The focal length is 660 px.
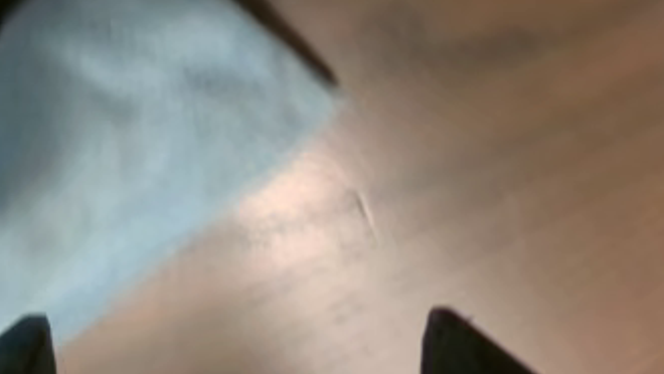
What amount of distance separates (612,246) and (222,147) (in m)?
0.125

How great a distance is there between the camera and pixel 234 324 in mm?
180

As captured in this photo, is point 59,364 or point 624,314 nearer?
point 59,364

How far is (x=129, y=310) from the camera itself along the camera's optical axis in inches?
6.56

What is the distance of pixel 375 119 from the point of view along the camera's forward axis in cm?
15.7

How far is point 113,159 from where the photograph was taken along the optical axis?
0.134 metres

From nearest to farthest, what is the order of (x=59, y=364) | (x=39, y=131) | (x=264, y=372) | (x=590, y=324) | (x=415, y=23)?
(x=39, y=131), (x=415, y=23), (x=59, y=364), (x=264, y=372), (x=590, y=324)

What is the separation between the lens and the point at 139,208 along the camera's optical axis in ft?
0.467

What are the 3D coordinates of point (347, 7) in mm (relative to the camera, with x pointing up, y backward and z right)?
(39, -139, 3)

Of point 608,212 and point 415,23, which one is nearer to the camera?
point 415,23

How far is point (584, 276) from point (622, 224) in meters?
0.019

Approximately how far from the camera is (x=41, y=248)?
14.0 cm

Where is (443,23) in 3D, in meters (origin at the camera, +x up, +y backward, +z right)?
(0.037, -0.149, 0.025)

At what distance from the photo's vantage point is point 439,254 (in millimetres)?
188

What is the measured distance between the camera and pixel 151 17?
0.122 meters

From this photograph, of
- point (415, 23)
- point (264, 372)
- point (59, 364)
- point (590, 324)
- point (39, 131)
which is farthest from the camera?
point (590, 324)

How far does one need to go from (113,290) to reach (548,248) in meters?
0.122

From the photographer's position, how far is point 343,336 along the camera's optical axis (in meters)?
0.194

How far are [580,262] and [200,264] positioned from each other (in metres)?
0.112

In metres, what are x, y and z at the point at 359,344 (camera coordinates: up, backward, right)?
(-0.045, -0.198, 0.007)

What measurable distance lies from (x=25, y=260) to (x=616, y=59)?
0.149 metres

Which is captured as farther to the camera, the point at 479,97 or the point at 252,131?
the point at 479,97

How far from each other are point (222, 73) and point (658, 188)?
0.436 ft
